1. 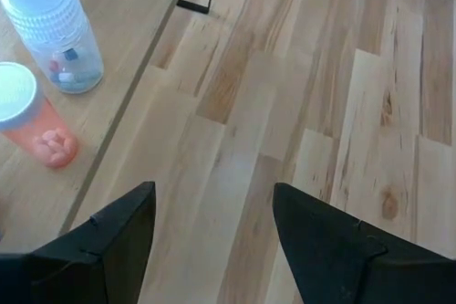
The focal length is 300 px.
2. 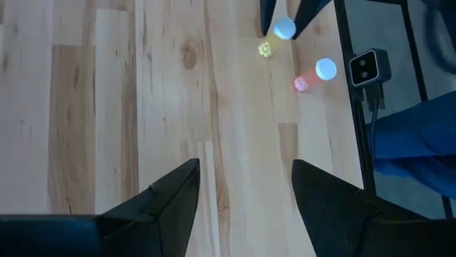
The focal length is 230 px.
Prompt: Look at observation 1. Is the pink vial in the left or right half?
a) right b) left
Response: b) left

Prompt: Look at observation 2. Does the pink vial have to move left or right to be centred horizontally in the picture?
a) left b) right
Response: a) left

